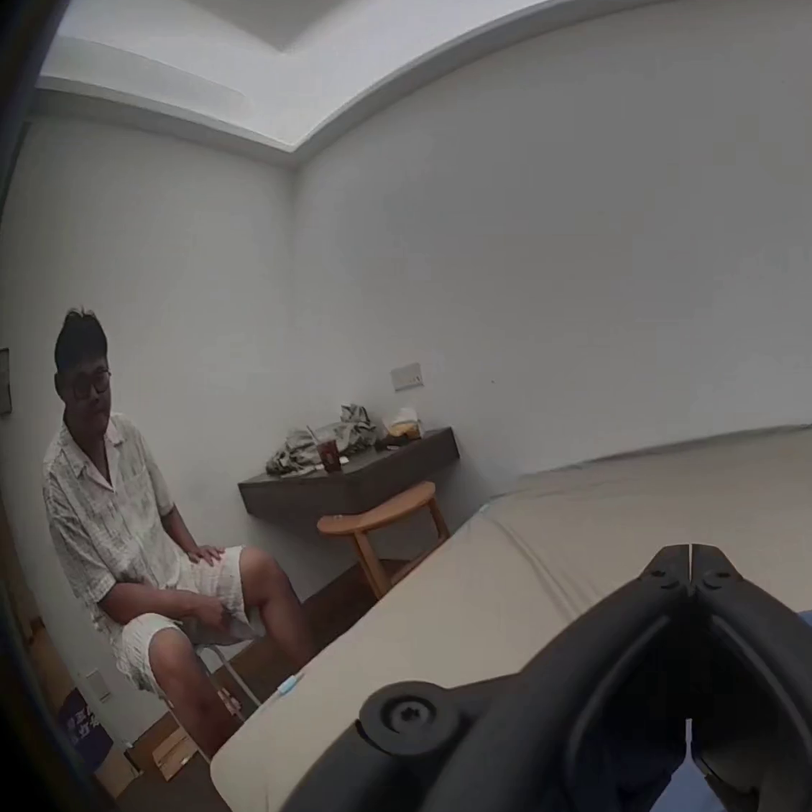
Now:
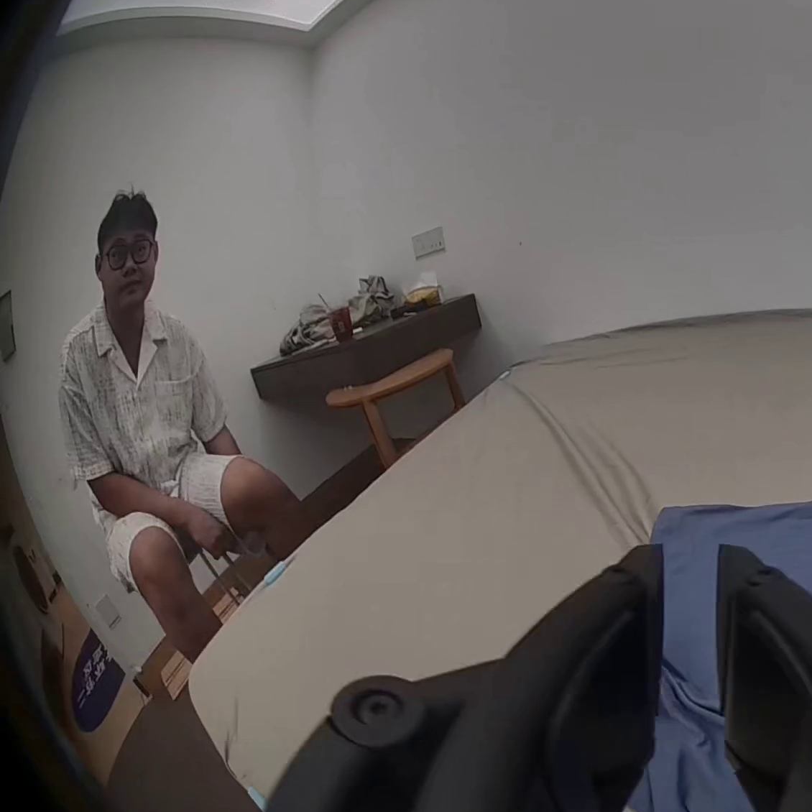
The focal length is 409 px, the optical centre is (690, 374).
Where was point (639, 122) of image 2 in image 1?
[595, 266]
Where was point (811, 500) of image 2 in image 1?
hidden
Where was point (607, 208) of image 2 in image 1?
[571, 348]
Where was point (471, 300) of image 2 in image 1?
[448, 433]
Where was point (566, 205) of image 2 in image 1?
[533, 346]
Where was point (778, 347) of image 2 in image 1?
[734, 472]
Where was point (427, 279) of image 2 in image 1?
[407, 413]
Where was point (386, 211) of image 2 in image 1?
[365, 342]
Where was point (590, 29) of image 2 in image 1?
[547, 175]
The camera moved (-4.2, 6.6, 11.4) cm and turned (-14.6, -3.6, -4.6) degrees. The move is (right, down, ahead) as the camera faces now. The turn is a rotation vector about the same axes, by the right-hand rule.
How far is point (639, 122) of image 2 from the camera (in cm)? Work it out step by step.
In image 1: (595, 266)
Lens distortion: too large to triangulate
Estimated depth ~ 116.6 cm
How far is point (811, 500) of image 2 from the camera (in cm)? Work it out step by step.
In image 1: hidden, so can't triangulate
Estimated depth ~ 49.4 cm
